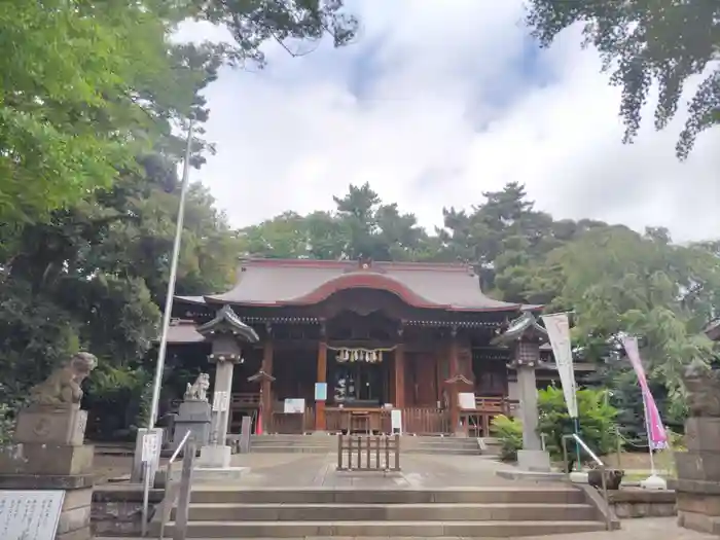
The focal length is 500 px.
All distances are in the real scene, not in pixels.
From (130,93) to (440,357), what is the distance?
13.8 m

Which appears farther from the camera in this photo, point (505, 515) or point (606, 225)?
point (606, 225)

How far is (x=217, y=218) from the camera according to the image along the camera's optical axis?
2578 cm

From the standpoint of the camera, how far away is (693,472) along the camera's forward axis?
5.48 metres

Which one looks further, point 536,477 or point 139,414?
point 139,414

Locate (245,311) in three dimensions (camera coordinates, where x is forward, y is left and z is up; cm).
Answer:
(1641, 377, -135)

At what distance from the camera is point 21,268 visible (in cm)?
1159

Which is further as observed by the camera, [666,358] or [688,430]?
[666,358]

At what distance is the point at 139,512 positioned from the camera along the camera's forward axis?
21.0 ft

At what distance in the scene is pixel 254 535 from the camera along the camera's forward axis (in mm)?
5844

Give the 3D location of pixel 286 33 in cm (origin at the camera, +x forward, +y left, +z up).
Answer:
(429, 63, 203)

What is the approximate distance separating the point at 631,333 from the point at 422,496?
11.5 m

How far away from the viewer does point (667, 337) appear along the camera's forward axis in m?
14.5

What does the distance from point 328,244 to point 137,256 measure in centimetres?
3016

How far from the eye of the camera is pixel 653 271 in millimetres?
16078

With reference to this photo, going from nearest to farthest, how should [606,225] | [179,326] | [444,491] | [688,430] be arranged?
[688,430] < [444,491] < [606,225] < [179,326]

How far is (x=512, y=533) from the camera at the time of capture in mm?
5938

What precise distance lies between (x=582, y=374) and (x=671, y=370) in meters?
4.68

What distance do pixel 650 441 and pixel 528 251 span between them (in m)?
28.2

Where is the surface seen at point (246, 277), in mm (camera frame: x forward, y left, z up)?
(20734, 4721, -299)

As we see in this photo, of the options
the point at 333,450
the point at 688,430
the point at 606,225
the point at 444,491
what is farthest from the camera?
the point at 606,225

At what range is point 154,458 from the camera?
6.56 m

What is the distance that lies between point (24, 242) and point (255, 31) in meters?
9.19
